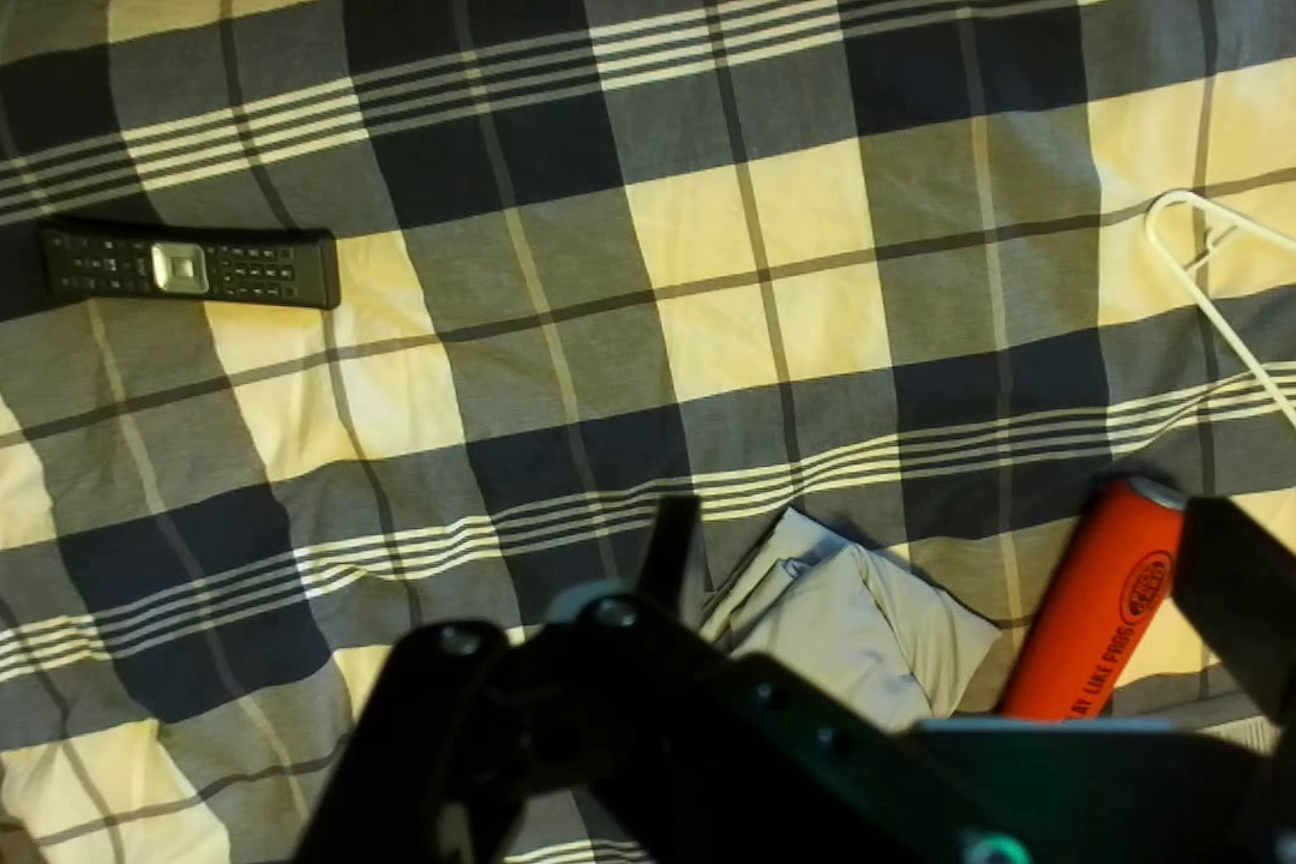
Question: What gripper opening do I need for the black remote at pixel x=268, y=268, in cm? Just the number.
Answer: 4.6

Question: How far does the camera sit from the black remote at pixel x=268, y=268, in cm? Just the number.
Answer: 60.2

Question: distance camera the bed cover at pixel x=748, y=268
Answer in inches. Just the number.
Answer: 24.1

